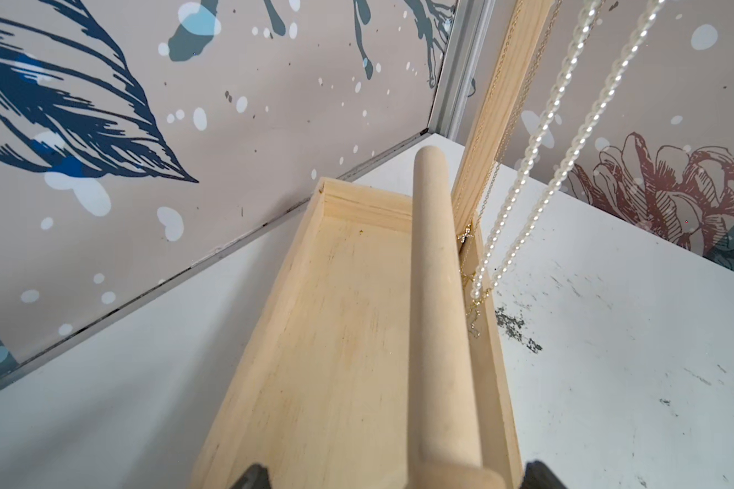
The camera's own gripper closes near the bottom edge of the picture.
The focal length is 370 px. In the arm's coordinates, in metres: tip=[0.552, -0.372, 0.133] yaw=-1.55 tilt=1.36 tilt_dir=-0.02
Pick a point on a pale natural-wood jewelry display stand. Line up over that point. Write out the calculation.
Pale natural-wood jewelry display stand: pixel (343, 354)
Where the gripper would land: (395, 476)
Gap right in the picture ~ -0.016 m
Gap up in the picture ~ 0.120 m
Picture right, in the arm's axes = (cos(yaw), sin(yaw)) = (cos(-1.55), sin(-1.55)) = (0.021, -1.000)
Picture up, in the arm's axes = (-sin(yaw), cos(yaw)) = (1.000, 0.021)
Move = gap right * picture right + gap up * picture up = -0.016 * (0.021, -1.000) + 0.120 * (1.000, 0.021) = (0.120, 0.019) m
New position = tip + move = (0.552, -0.372) + (0.120, 0.019) = (0.672, -0.353) m
Distance to move = sqrt(0.120**2 + 0.019**2) = 0.121 m
Lined up before the move (within 0.02 m)? 0.121 >= 0.02, so no
